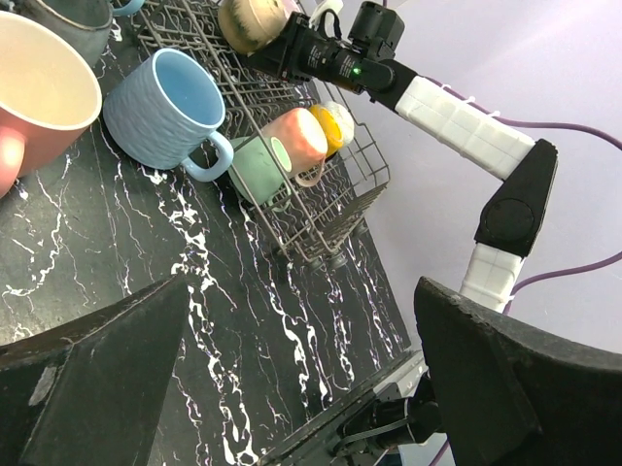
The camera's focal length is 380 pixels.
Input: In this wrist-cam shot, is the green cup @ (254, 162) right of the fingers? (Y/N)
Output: N
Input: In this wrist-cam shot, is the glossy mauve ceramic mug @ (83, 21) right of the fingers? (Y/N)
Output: N
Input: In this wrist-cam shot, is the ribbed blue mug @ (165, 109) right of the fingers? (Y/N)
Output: N
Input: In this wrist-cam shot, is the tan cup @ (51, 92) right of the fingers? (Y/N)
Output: N
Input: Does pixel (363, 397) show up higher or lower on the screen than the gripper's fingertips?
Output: lower
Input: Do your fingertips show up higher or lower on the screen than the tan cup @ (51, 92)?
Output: lower
